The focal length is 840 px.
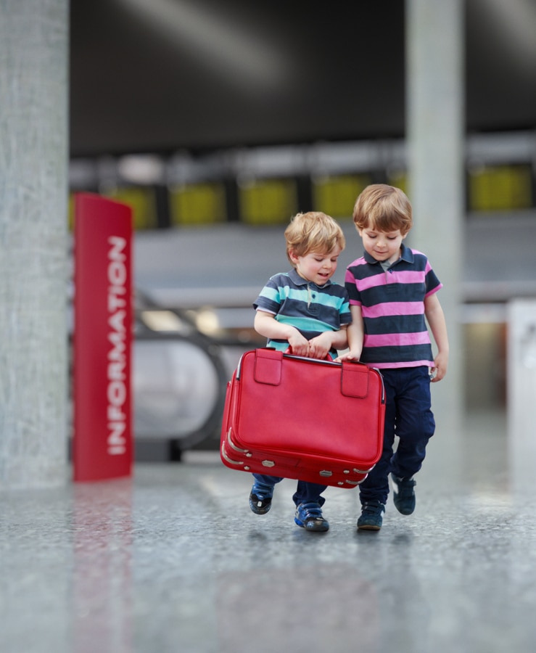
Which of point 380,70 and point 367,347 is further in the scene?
point 380,70

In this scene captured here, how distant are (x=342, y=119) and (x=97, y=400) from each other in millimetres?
9078

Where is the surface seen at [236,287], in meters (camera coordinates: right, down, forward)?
(-0.58, -0.72, 15.50)

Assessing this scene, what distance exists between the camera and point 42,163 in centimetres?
462

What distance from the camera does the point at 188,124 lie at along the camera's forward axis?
13156mm

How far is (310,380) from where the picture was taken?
2.90 metres

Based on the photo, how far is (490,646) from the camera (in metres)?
1.83

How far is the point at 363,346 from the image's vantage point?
3107 millimetres

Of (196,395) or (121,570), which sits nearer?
(121,570)

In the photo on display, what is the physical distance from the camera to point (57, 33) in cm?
472

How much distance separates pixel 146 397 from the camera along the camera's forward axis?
7.69 metres

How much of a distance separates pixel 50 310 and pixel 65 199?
66cm

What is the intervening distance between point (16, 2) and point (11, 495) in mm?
2681

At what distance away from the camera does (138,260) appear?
1595 centimetres

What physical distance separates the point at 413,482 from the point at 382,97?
31.4 feet

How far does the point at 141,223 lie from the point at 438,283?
12968 mm

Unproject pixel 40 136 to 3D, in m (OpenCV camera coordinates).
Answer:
(-1.25, -1.05, 4.62)

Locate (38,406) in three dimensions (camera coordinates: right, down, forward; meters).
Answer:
(-1.24, 0.43, 4.53)

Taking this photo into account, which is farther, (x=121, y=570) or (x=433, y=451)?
(x=433, y=451)

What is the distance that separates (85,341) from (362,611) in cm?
302

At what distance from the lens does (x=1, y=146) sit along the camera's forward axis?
181 inches

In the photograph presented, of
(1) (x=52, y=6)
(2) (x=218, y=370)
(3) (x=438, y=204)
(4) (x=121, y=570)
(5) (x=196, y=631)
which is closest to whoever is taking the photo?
(5) (x=196, y=631)

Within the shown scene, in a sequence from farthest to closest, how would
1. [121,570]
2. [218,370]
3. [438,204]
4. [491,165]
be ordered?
[491,165], [438,204], [218,370], [121,570]
